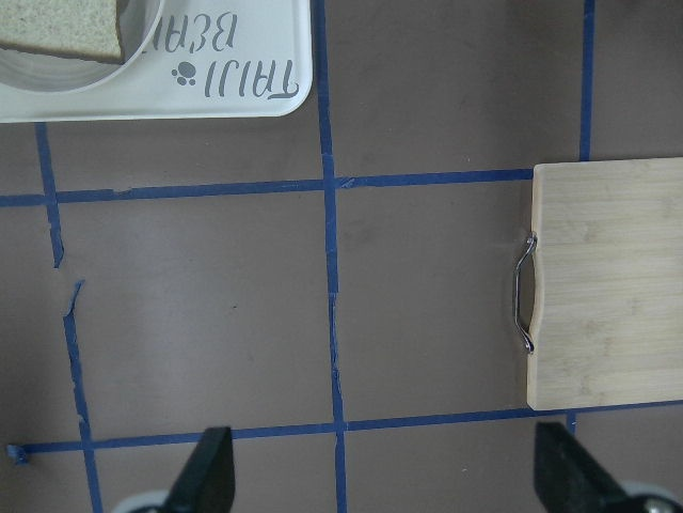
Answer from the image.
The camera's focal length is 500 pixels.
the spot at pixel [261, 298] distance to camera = 46.3 centimetres
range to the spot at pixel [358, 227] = 45.7 centimetres
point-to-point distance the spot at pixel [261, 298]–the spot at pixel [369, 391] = 14.0 centimetres
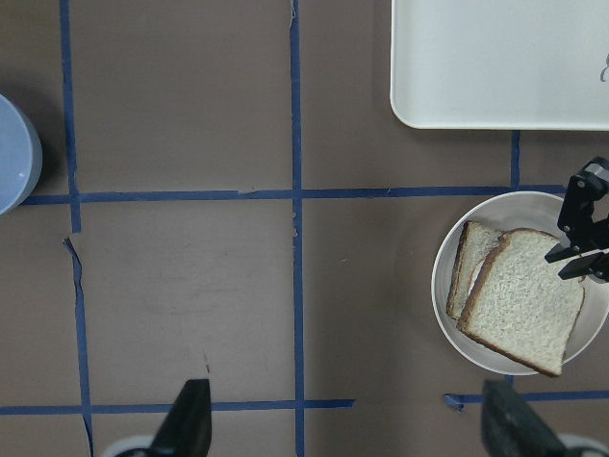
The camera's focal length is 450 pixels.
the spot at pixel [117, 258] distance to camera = 48.9 centimetres
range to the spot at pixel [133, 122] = 47.9 centimetres
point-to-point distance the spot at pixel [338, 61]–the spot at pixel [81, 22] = 27.3 centimetres
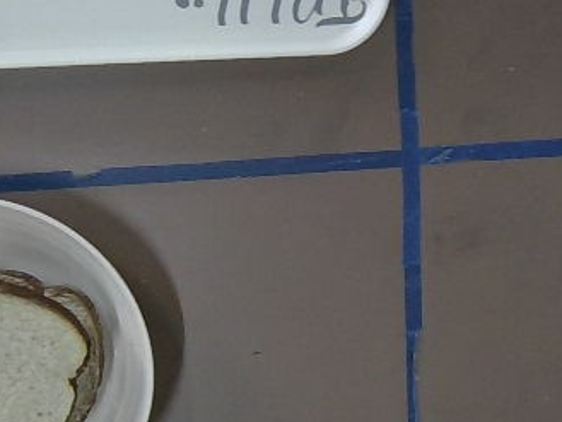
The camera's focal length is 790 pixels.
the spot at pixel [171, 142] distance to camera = 44.8 centimetres
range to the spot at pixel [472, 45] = 43.3 centimetres
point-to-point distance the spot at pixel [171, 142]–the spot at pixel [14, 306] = 12.2 centimetres
